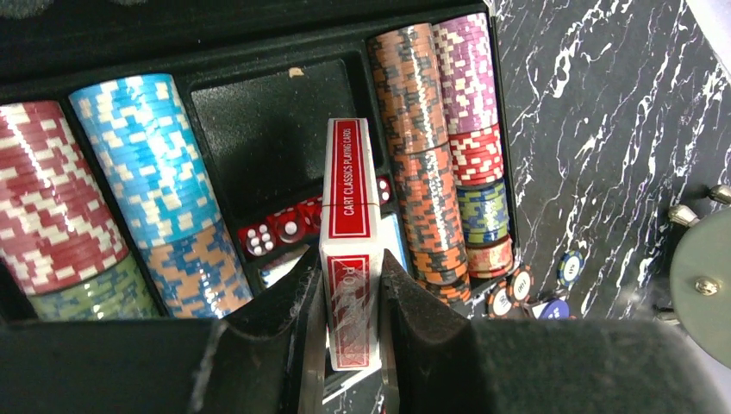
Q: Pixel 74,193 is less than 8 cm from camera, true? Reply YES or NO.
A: NO
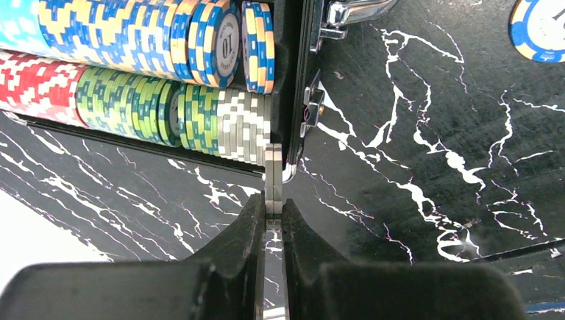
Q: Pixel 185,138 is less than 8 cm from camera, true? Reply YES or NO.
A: NO
